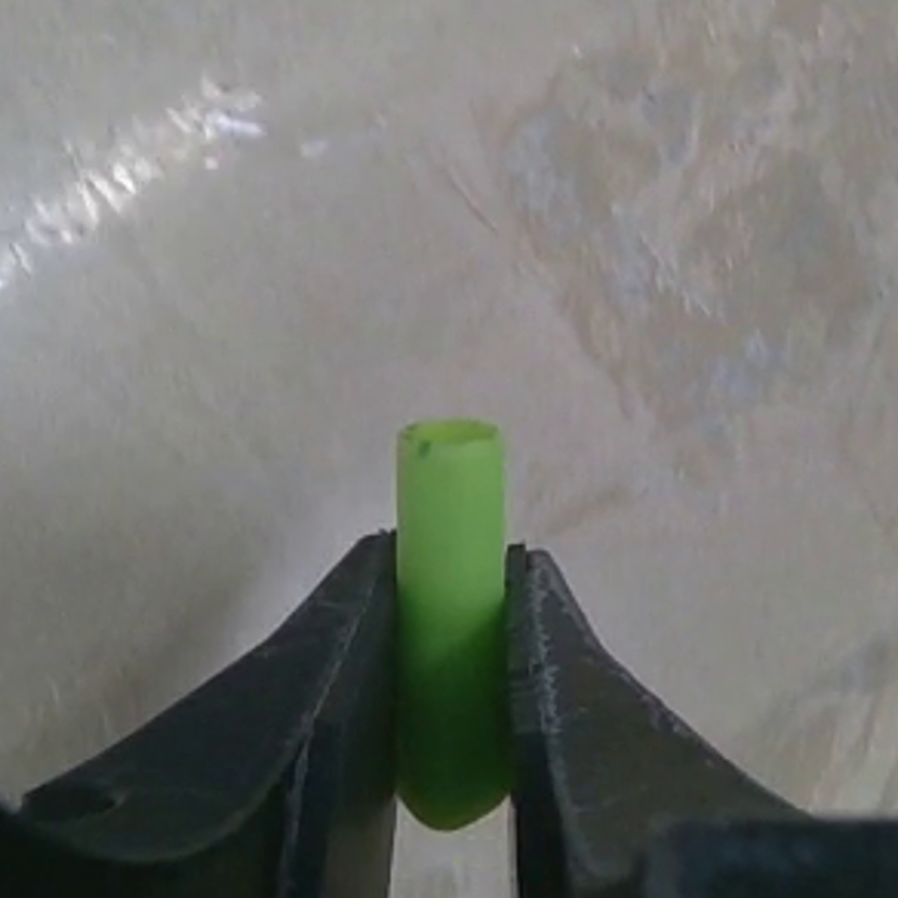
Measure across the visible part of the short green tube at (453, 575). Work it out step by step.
True size ≈ 4.4 cm
Edge pixels: (453, 419), (453, 828)
Size in the image = 828 - 419 = 409 px
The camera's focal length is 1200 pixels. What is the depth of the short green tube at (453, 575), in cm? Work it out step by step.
Depth = focal length × true size / size in the image = 1200 × 4.4 / 409 = 12.9 cm
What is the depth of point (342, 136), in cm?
20.6
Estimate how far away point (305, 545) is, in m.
0.196
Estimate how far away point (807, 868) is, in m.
0.036
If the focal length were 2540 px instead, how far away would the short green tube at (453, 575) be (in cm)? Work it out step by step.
Depth = focal length × true size / size in the image = 2540 × 4.4 / 409 = 27.3 cm
